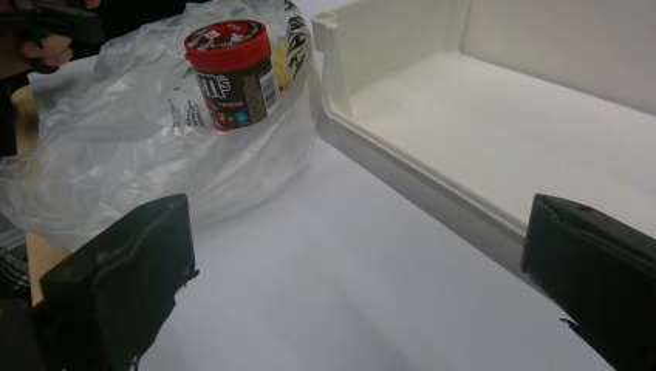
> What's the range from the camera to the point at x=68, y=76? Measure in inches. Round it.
16 inches.
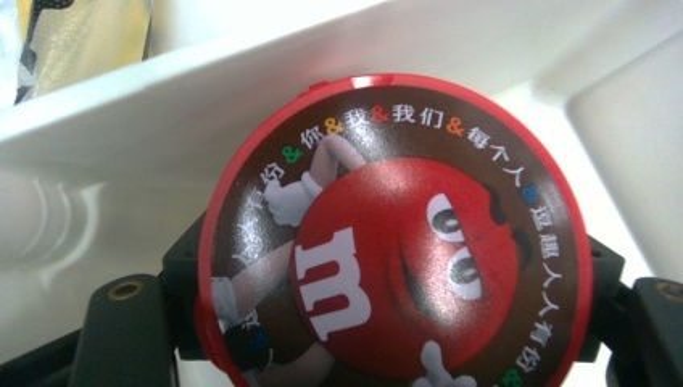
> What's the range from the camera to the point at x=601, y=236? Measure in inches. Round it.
5 inches.
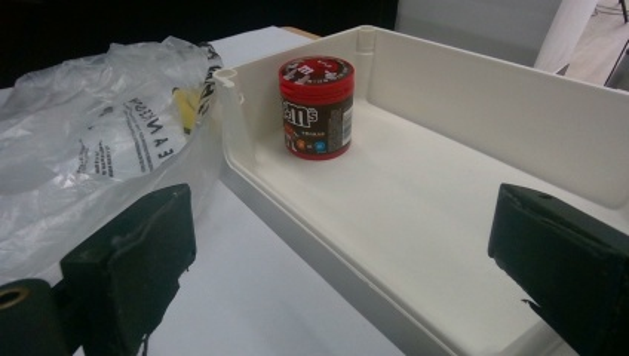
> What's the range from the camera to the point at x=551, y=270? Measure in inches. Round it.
3 inches.
